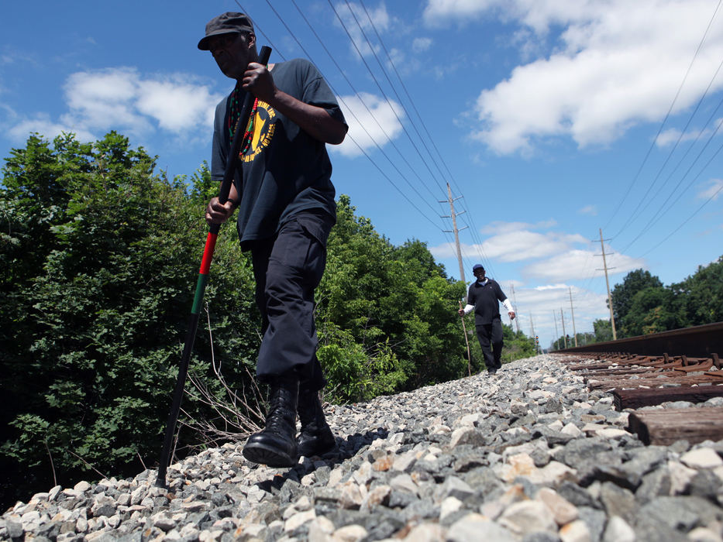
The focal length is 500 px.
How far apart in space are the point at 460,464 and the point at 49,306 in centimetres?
517

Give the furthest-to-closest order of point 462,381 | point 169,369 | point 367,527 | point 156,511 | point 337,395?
point 462,381, point 337,395, point 169,369, point 156,511, point 367,527

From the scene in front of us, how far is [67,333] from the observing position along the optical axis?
522 centimetres

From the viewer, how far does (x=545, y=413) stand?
108 inches

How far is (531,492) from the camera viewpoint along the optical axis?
4.42 feet

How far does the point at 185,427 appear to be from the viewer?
519 centimetres

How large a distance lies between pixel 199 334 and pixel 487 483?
15.3 feet

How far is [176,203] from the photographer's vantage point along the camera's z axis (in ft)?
20.9

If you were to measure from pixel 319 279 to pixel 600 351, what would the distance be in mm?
15922

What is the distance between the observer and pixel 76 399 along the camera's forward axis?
196 inches

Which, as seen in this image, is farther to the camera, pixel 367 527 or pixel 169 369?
pixel 169 369

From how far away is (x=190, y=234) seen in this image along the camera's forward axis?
607cm

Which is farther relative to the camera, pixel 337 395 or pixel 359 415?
pixel 337 395

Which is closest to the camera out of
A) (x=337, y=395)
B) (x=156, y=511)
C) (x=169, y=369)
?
(x=156, y=511)

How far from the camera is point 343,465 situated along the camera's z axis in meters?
2.32

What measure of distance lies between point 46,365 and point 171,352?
1.26m

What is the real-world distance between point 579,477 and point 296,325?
1332 mm

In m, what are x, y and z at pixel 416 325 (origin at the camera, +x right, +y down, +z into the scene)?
(2.18, 2.18, 19.86)

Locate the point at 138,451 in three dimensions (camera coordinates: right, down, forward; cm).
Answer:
(-224, 181, 492)

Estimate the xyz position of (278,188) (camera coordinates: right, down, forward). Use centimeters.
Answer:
(-43, -43, 259)

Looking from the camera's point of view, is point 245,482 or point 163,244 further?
point 163,244

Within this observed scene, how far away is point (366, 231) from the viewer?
3418 cm

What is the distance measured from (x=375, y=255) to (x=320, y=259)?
16233 mm
